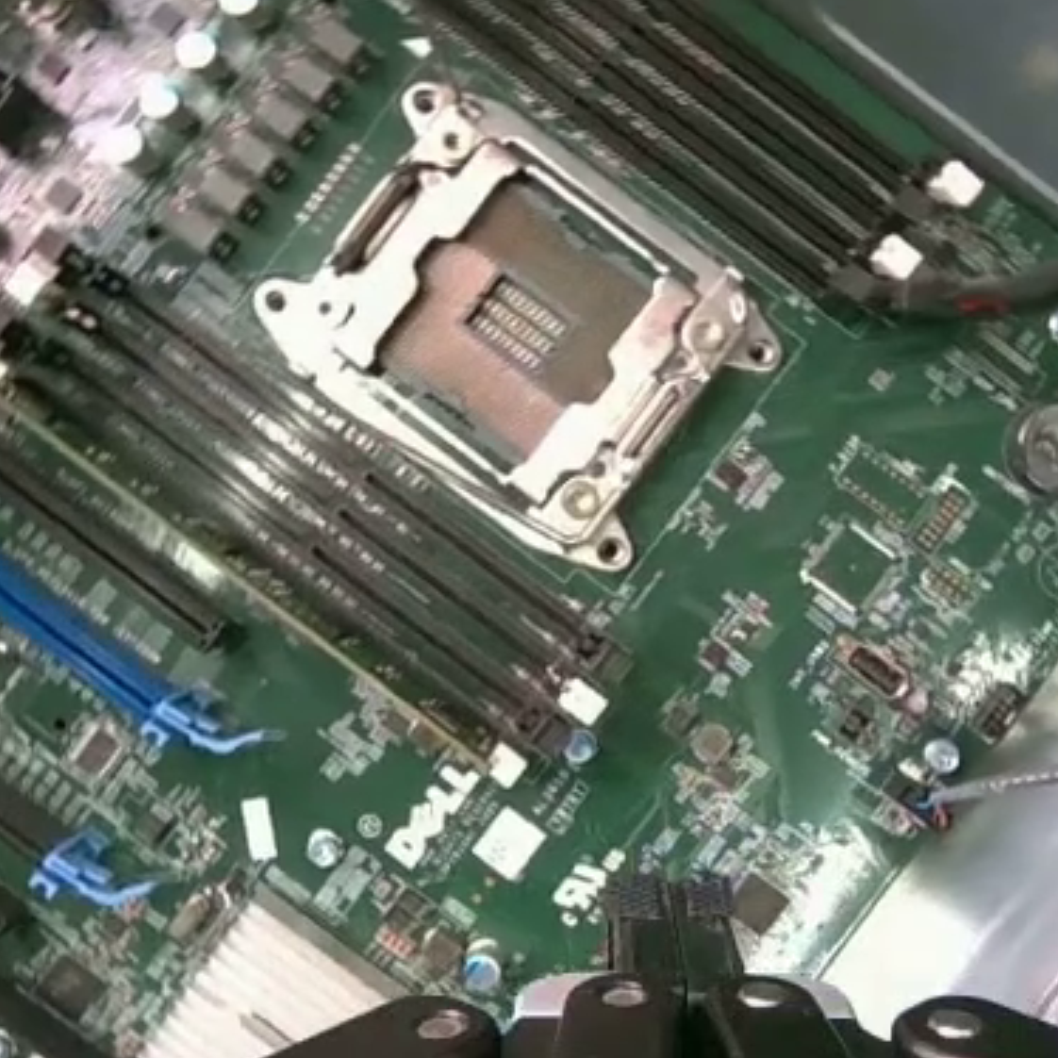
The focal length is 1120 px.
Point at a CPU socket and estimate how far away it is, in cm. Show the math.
Pixel: (510, 318)
Edges: (362, 210), (669, 437)
Apparent span = √((669 - 362)² + (437 - 210)²) = 382 px
Real span ≈ 8.5 cm
Distance = focal length × real span / apparent span = 1120 × 8.5 / 382 = 24.9 cm
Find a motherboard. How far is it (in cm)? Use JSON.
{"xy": [346, 493], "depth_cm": 25.1}
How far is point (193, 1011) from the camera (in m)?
0.24
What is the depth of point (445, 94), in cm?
25.1
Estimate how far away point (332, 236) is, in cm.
25.2
